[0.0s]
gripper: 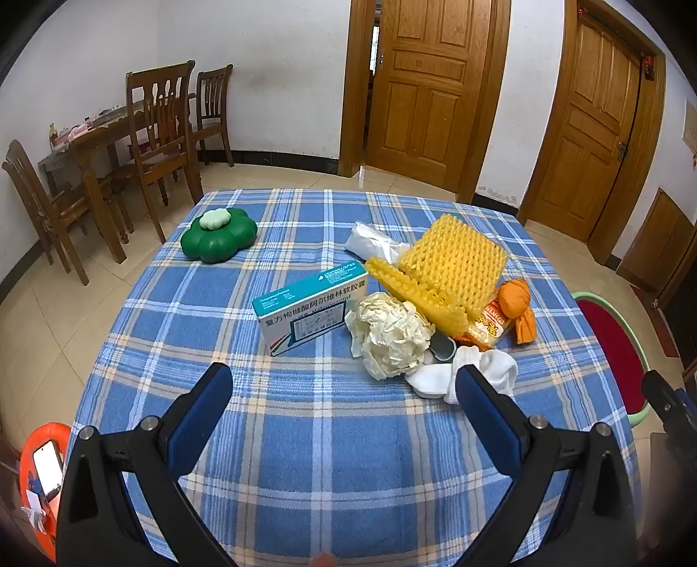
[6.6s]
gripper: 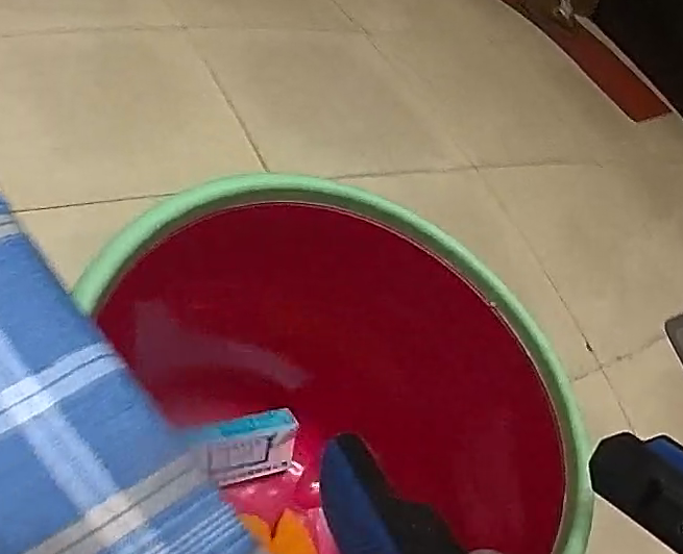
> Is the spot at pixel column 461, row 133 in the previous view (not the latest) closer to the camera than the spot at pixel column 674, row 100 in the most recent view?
Yes
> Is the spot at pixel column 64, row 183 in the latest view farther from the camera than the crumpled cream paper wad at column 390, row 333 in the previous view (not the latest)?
Yes
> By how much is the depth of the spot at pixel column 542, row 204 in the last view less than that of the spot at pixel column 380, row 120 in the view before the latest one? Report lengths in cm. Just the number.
37.9
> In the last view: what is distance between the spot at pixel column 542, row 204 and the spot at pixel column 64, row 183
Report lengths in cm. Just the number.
99.2
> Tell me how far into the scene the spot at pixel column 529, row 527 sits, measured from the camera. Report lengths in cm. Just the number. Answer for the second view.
28.5
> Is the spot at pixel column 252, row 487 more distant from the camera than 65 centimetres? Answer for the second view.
No
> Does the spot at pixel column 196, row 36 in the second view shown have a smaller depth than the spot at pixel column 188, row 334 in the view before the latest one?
No
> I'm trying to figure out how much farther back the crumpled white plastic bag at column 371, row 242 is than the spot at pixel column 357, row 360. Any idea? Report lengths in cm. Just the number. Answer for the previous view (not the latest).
6.8
